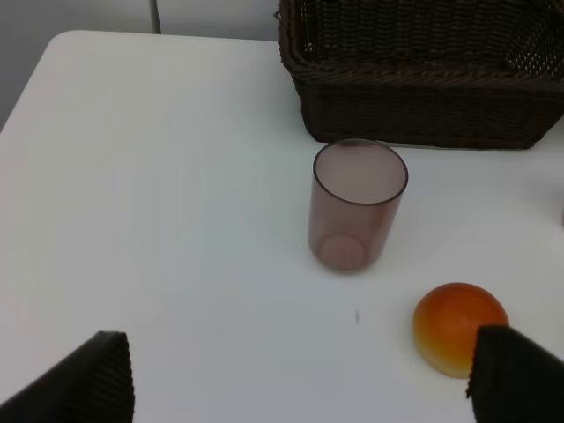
To wedge a folded napkin into the gap between the red-orange round fruit near 449,315 and the cup, which side of the red-orange round fruit near 449,315 should it go against, from the camera's view: right or left?
Left.

Which is horizontally closer to the right edge of the image, the cup or the red-orange round fruit near 449,315?
The red-orange round fruit.

Which half of the photo could you skip when looking for the part of the dark basket near 461,74, right or left?
Left.

Is the dark basket near 461,74 closer to the right or left edge of the photo?
Right.

